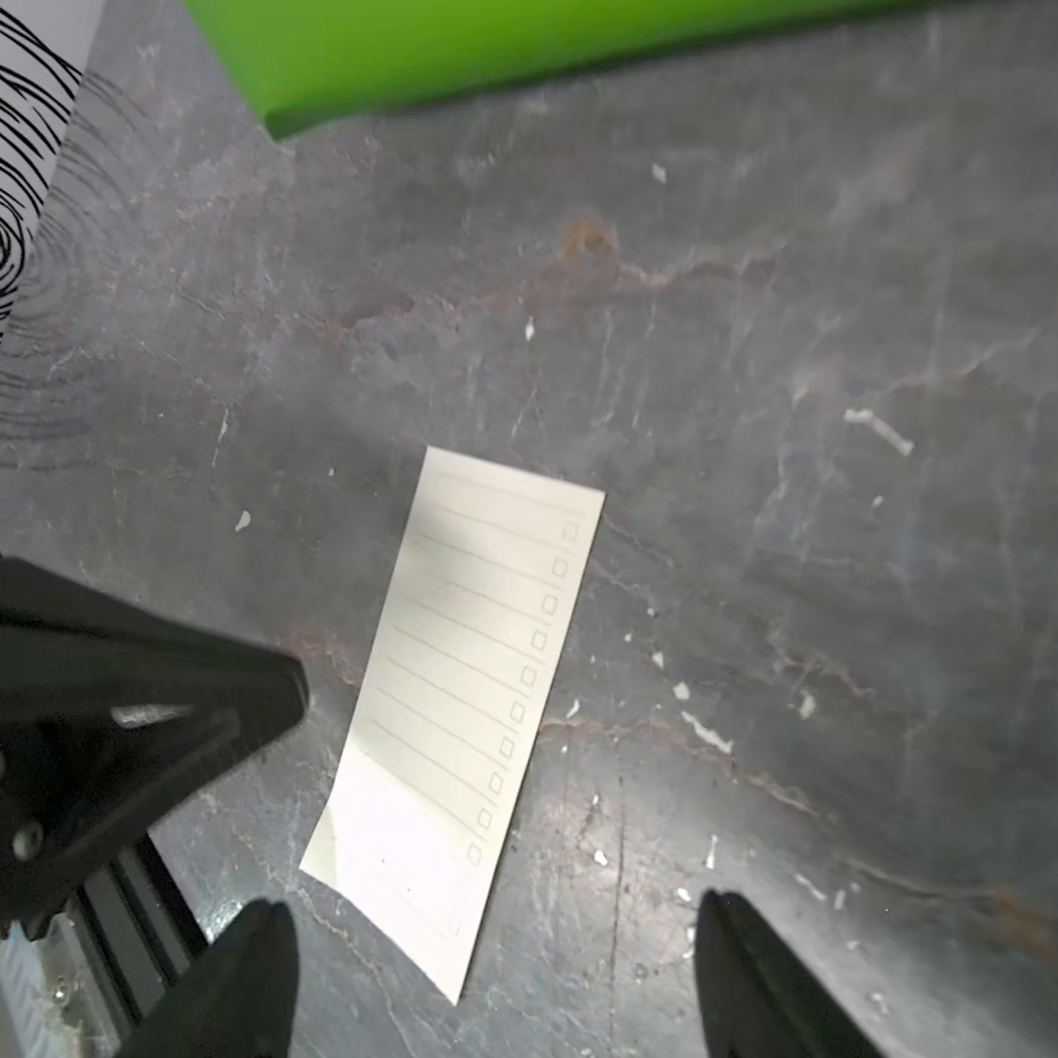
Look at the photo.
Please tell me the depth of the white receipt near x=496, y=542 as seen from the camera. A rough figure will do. I'd estimate 20 centimetres.
